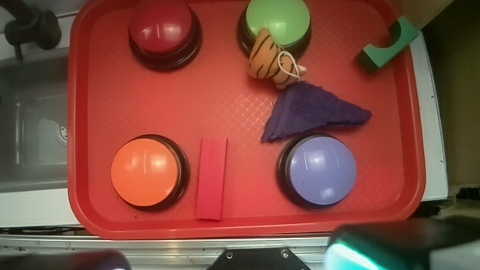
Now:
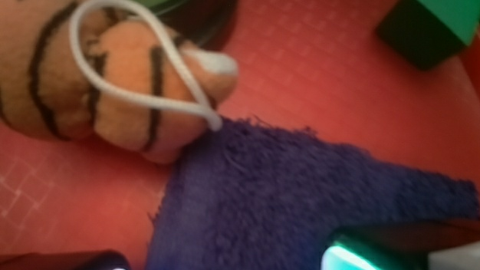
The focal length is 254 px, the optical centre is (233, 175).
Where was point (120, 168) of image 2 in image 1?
[265, 89]
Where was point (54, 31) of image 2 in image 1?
[275, 58]
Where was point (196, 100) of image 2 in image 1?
[297, 75]
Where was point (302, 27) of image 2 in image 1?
[329, 52]
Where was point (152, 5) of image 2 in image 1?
[286, 46]
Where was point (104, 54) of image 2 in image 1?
[282, 63]
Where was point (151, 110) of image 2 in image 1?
[288, 75]
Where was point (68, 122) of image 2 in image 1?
[270, 74]
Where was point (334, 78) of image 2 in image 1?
[335, 72]
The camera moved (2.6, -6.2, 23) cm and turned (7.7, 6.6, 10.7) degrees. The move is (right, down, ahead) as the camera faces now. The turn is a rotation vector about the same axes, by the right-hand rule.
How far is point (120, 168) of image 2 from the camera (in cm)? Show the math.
Match in image 1: (265, 89)
Lens distortion: small
With the camera's turn undone = (265, 89) rotated by (-7.7, -6.6, -10.7) degrees = (222, 124)
Disparity in x = 222 - 120 = 102 px
Pixels from centre = 222 - 233 = -11 px
Depth = (focal length × move right - pixels from centre × move ahead) / disparity = (254 × 2.6 - (-11) × 23) / 102 = (660.4 - (-253)) / 102 = 913.4 / 102 = 9.0 cm
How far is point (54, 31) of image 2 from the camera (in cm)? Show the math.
Match in image 1: (275, 58)
Lens distortion: too large to triangulate
Estimated depth ≈ 4.2 cm
